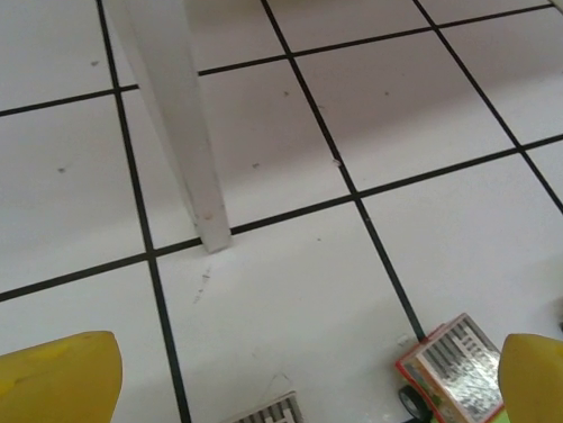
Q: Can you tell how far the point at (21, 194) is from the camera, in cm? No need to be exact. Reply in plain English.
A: The point at (21, 194) is at a depth of 21 cm.
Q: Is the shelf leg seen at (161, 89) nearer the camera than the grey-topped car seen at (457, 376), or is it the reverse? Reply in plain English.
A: Looking at the shelf leg seen at (161, 89) and the grey-topped car seen at (457, 376), the camera sits closer to the shelf leg.
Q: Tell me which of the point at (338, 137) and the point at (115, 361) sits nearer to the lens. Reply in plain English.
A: The point at (338, 137) and the point at (115, 361) differ in depth, and the closer of them is the point at (115, 361).
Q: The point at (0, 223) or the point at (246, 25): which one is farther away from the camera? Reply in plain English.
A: Of the point at (0, 223) and the point at (246, 25), the one sitting further away is the point at (246, 25).
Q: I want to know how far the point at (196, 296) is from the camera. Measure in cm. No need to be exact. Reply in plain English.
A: Looking through the camera, the point at (196, 296) is about 19 cm away.
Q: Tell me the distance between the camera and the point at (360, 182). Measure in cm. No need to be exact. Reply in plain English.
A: The estimated depth of the point at (360, 182) from the camera is 22 cm.
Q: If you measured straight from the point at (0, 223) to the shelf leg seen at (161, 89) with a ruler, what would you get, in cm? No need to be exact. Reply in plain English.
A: Going straight from the point at (0, 223) to the shelf leg seen at (161, 89) covers 14 cm.
